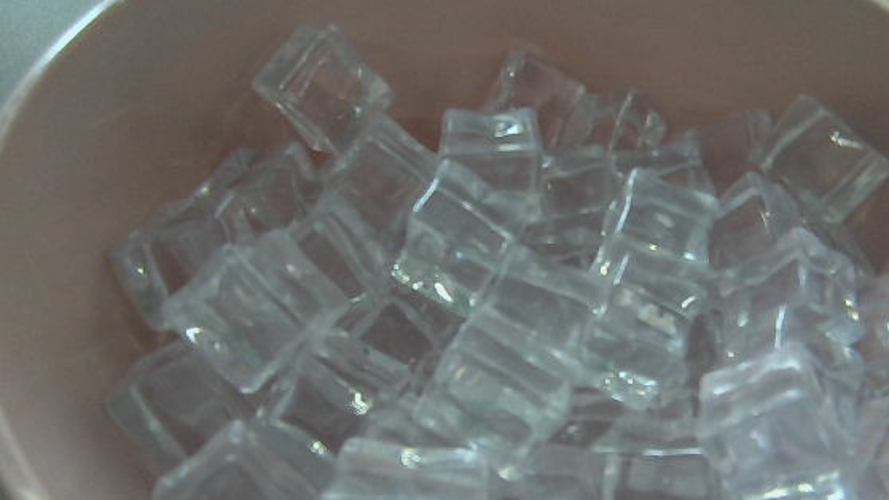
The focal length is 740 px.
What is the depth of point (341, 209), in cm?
16.6
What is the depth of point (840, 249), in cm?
18.7
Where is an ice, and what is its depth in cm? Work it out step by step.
Pixel: (316, 80)
Opposite edges: (289, 120), (357, 56)
Apparent size = √((357 - 289)² + (120 - 56)²) = 93 px
Physical size ≈ 2.4 cm
Distance = focal length × physical size / apparent size = 740 × 2.4 / 93 = 19.1 cm
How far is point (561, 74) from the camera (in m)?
0.208
